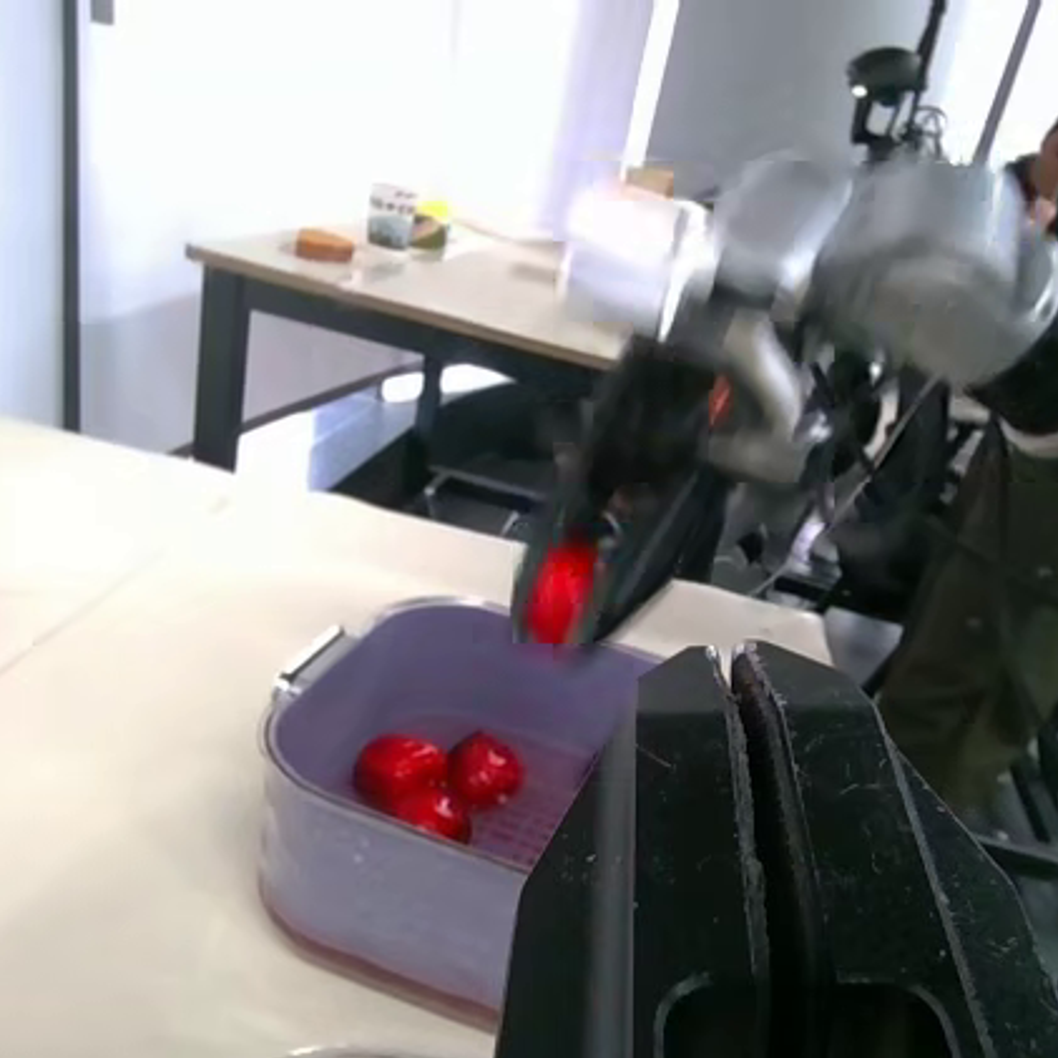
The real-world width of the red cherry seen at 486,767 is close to 2.8 centimetres.
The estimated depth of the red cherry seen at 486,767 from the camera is 37.8 centimetres.
